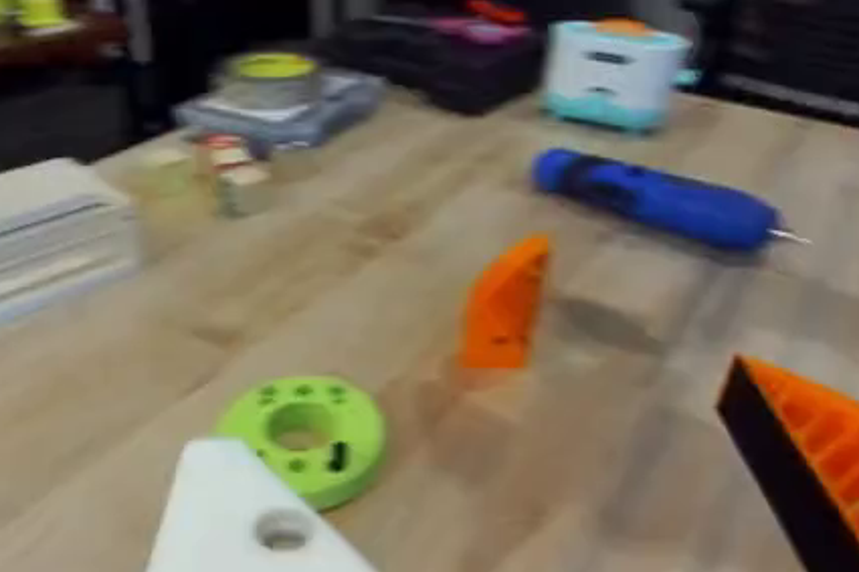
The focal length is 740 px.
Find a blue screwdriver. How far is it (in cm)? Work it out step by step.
Pixel: (659, 199)
Edges: (532, 172), (799, 237)
Size in pixels = √((799 − 532)² + (237 − 172)²) = 275 px
Real size ≈ 22.5 cm
Distance from the camera = focal length × real size / size in pixels = 740 × 22.5 / 275 = 60.5 cm
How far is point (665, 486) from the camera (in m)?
0.388
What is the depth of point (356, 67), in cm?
87.4
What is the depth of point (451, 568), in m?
0.344
